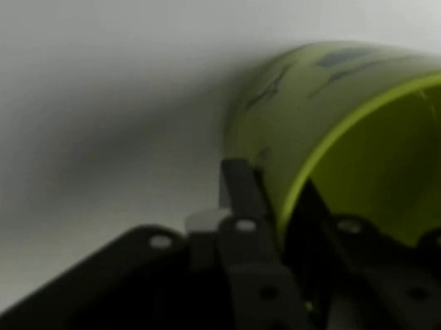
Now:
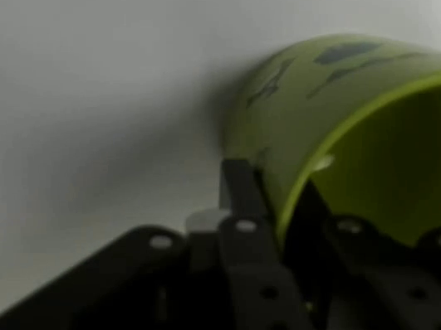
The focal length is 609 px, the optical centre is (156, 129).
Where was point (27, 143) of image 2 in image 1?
out of view
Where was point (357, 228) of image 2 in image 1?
on the gripper
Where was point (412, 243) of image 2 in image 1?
on the gripper
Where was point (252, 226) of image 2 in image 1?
on the gripper
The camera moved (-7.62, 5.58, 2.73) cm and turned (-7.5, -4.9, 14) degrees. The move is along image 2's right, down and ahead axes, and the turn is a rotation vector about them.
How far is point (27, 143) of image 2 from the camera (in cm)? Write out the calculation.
Match in image 1: out of view, so can't triangulate
Estimated depth ≈ 23.5 cm
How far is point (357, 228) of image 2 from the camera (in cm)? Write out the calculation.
Match in image 1: it moves with the camera, so can't triangulate
Estimated depth ≈ 12.8 cm
